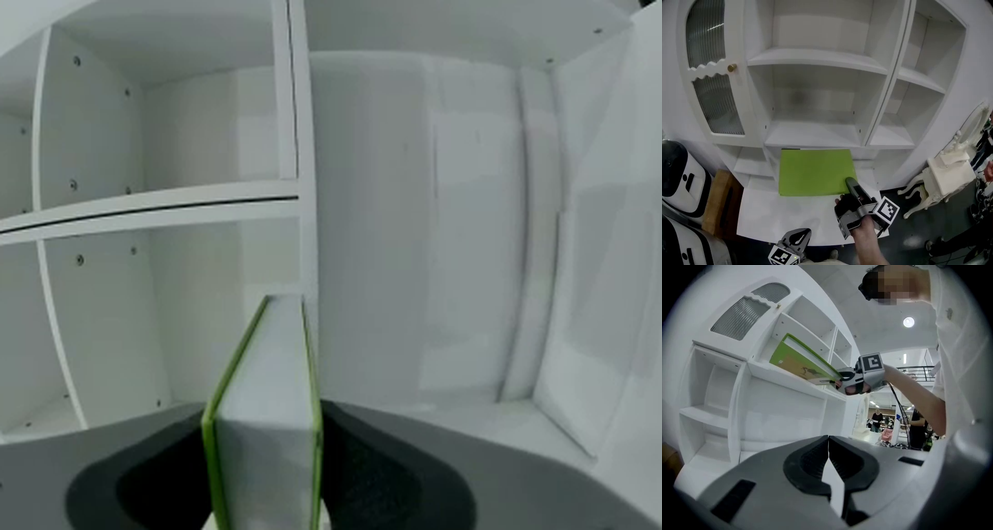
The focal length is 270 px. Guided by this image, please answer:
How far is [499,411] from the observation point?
52.6 centimetres

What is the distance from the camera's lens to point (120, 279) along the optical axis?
0.360 meters

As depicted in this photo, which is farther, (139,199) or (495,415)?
(495,415)

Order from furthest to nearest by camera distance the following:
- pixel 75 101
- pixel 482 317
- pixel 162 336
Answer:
pixel 482 317, pixel 162 336, pixel 75 101

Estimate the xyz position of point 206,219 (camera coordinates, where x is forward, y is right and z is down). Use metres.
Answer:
(0.226, -0.110, -0.042)

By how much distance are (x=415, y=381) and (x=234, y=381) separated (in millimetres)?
542

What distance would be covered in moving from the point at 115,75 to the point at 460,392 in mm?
908

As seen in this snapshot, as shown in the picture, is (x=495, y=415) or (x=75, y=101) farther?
(x=495, y=415)

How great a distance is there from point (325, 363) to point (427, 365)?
213 mm

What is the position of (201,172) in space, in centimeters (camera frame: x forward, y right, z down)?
(43.9, -22.8, -17.0)

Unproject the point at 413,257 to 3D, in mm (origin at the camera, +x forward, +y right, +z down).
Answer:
(509, 152, -13)

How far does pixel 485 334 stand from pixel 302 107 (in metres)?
0.546

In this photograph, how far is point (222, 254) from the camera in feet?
1.527

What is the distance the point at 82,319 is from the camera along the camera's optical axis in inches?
10.67

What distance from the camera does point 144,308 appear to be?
42.4cm

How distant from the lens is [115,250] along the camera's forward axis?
34.7cm

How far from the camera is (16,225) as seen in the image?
7.84 inches

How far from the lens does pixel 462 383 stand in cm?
56.3

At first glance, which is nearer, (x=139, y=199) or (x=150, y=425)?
(x=150, y=425)

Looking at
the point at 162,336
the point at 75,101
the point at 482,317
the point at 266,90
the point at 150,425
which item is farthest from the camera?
the point at 482,317

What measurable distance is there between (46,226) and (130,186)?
200 millimetres

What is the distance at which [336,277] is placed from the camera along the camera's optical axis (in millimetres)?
503

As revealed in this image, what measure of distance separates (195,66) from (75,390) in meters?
0.553
